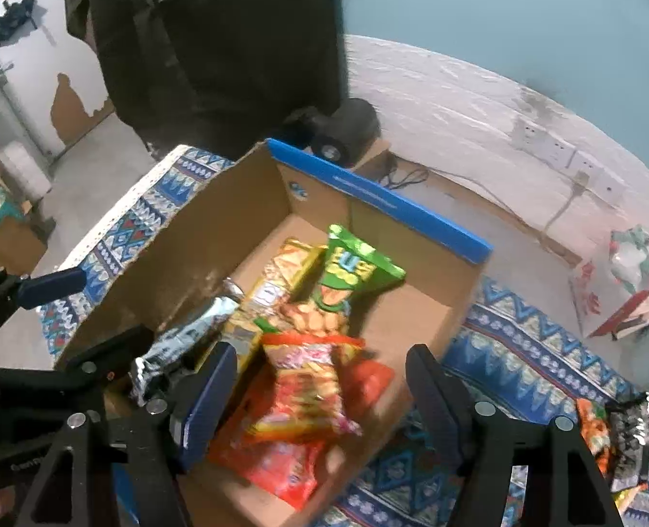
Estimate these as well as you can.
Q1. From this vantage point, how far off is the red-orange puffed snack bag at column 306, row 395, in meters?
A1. 0.174

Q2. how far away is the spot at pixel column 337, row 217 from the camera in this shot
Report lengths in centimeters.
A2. 29.3

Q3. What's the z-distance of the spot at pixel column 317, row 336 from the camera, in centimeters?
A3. 22.5

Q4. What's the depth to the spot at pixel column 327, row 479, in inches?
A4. 7.8

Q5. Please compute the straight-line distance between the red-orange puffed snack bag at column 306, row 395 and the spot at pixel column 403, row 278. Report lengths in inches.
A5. 6.5

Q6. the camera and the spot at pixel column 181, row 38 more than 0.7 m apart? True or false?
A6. False.

